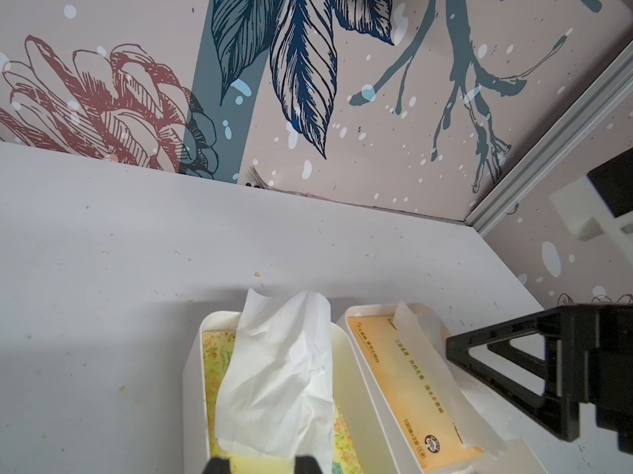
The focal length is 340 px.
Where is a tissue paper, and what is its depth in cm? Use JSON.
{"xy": [273, 401], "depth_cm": 20.3}
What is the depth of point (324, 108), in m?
0.489
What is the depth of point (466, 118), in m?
0.592
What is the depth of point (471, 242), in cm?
65.7
